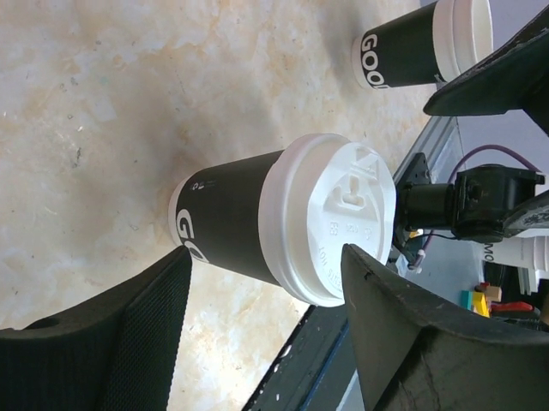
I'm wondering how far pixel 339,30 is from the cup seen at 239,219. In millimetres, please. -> About 309 mm.
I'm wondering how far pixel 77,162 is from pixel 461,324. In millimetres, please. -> About 197 mm.
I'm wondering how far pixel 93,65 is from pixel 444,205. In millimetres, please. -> About 418 mm.
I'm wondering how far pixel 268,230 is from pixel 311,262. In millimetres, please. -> About 23 mm.
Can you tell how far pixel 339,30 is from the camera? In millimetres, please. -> 403 mm or so.
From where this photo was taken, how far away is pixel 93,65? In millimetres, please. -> The camera is 204 mm from pixel 93,65.
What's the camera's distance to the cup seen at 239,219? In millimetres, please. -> The cup seen at 239,219 sits about 183 mm away.
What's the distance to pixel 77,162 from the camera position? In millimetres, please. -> Looks like 198 mm.
